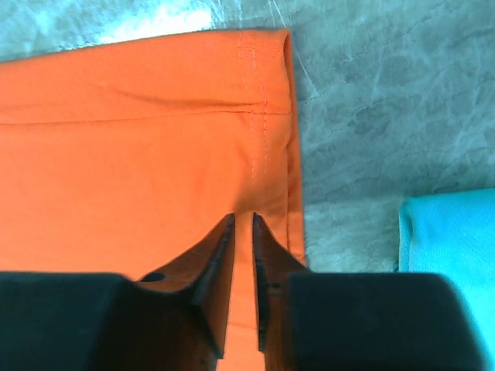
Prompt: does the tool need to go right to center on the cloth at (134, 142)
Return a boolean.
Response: false

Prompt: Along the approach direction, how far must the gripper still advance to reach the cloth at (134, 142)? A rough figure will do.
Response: 3 cm

